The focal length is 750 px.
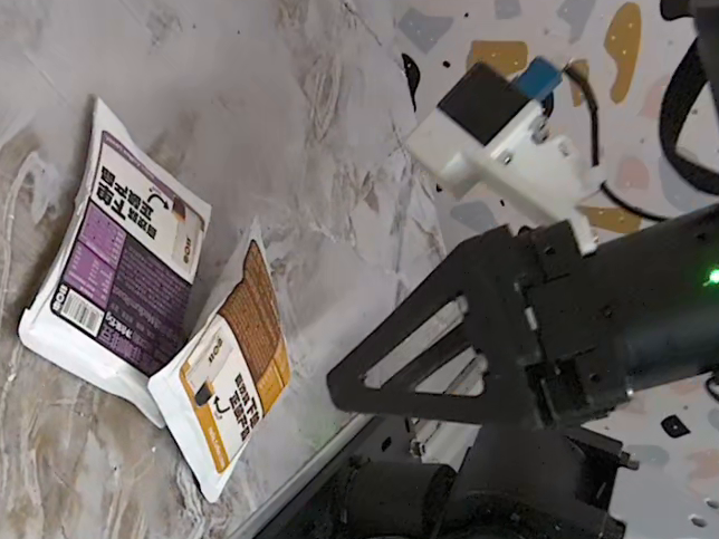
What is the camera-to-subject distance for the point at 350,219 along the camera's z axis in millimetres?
555

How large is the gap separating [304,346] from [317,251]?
6.3cm

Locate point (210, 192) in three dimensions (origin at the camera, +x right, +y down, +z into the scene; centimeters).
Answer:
(-8.5, -4.0, 42.5)

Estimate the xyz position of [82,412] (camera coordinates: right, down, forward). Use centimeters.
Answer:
(-12.4, 6.1, 32.0)

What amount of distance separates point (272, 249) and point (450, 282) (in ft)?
0.61

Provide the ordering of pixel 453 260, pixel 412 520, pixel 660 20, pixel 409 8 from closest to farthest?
pixel 453 260, pixel 412 520, pixel 660 20, pixel 409 8

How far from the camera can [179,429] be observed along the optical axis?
35.3cm

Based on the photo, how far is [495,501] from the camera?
0.42 meters

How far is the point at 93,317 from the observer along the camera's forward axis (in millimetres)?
322

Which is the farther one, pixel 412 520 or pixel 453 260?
pixel 412 520

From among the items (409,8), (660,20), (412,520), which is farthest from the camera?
(409,8)

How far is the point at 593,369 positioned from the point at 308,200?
0.25 meters

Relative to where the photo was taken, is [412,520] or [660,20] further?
[660,20]

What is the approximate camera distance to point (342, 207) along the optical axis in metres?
0.55

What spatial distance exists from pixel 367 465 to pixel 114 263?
22.3 cm

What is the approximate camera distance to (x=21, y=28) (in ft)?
1.05

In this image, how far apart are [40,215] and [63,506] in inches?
4.80

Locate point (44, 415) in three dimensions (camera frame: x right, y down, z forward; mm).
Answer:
(-134, 59, 300)

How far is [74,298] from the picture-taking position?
31.3 centimetres

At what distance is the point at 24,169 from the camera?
12.16 inches

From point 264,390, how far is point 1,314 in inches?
6.19

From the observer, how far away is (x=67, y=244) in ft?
1.03
